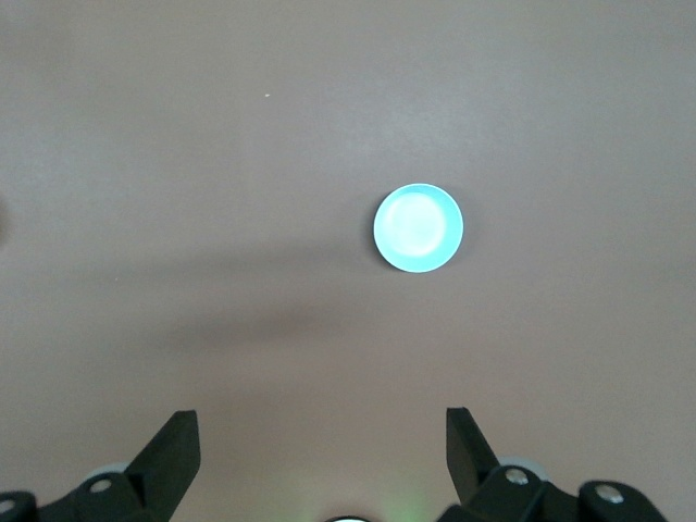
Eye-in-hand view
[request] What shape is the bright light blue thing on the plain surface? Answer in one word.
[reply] Circle
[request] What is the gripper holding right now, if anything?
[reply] Nothing, it's empty
[request] What depth does the camera see the point at (116, 84) at, in millimetres? Number only.
[reply] 566
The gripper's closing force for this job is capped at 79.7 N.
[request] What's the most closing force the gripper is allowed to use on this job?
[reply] The closing force is capped at 79.7 N.
[request] What distance is there between the point at (115, 237) and the light blue plastic bowl at pixel (419, 228), in millimetres? Number only.
[reply] 438
[request] Estimate the distance from the camera to the point at (671, 462). Give it in millimetres. Number only.
[reply] 678
[request] Guess how far the light blue plastic bowl at pixel (419, 228) is from the lens. Give it in millimetres. Number only.
[reply] 602
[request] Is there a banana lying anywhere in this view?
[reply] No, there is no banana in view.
